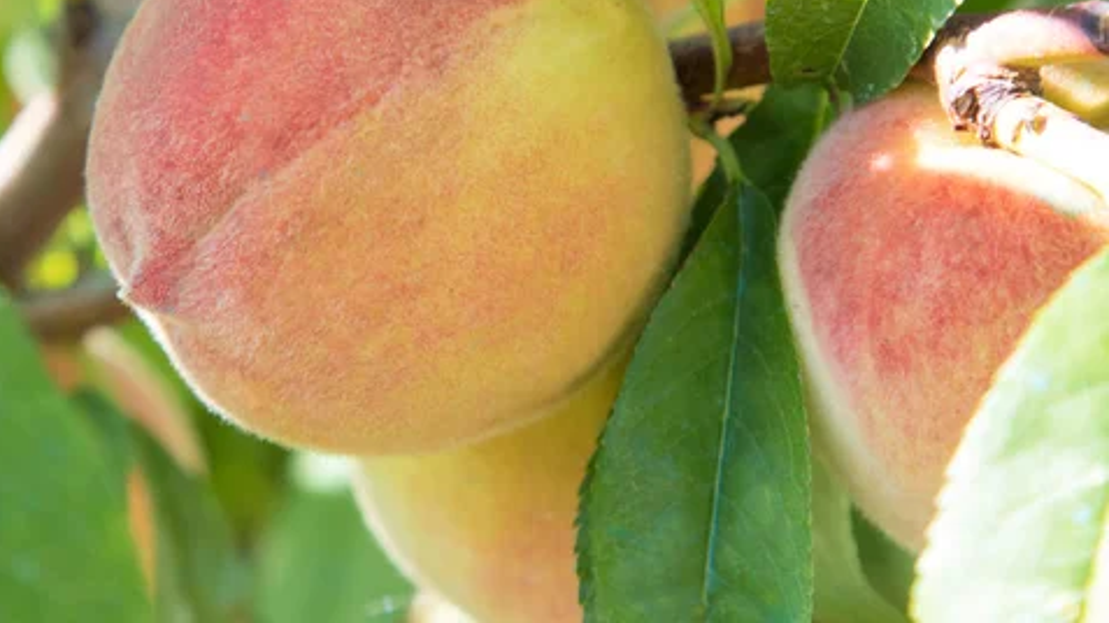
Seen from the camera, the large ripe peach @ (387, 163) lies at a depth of 317mm.
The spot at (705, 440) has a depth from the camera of 327mm.
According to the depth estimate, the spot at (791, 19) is 333mm from the camera.
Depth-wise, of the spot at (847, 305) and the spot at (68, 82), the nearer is the spot at (847, 305).
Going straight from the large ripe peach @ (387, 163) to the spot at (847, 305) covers 56mm.
